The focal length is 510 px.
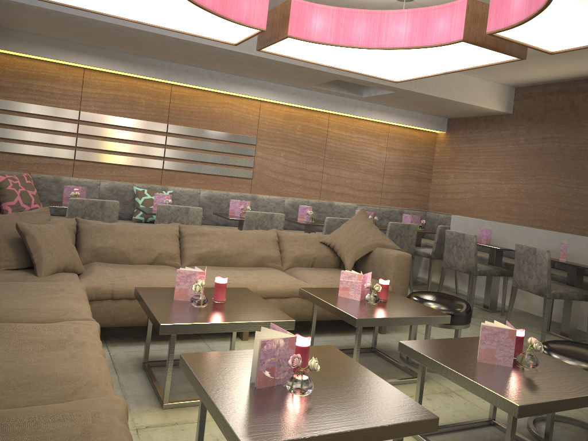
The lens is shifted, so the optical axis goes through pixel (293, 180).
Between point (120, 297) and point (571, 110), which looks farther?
point (571, 110)

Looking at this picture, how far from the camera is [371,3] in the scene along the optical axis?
153 inches

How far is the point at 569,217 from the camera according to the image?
542 centimetres

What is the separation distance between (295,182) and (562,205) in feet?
9.95

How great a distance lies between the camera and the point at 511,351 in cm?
215

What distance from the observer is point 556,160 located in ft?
18.4

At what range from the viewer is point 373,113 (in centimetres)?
662

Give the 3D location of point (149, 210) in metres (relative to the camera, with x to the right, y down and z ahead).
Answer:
(-1.33, 0.27, 4.65)

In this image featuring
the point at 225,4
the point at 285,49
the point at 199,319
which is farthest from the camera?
the point at 285,49

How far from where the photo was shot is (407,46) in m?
2.85

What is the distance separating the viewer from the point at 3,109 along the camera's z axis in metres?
4.90

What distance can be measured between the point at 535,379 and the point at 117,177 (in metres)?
4.51

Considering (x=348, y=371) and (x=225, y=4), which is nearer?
(x=348, y=371)

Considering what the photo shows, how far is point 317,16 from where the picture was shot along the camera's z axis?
2941 mm

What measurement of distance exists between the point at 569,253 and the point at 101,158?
456 cm

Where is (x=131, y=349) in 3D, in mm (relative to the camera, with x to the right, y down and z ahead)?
(-948, 987, 2957)

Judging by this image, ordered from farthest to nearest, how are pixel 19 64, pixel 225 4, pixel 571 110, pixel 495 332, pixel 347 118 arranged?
1. pixel 347 118
2. pixel 571 110
3. pixel 19 64
4. pixel 225 4
5. pixel 495 332

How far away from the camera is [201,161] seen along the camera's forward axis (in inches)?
229

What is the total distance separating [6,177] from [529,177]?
549 cm

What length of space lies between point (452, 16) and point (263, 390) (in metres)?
2.07

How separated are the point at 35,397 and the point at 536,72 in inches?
214

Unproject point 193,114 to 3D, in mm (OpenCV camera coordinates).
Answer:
(-1135, -748, 5752)

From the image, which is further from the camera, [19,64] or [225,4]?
[19,64]
